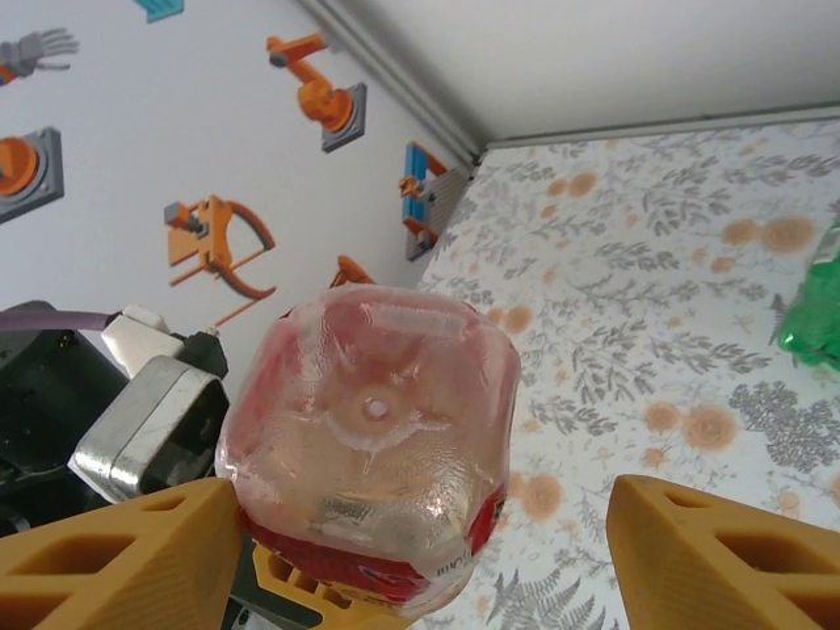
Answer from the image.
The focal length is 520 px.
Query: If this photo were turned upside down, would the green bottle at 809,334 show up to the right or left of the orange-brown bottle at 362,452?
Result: Left
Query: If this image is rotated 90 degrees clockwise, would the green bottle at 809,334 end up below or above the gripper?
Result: Below
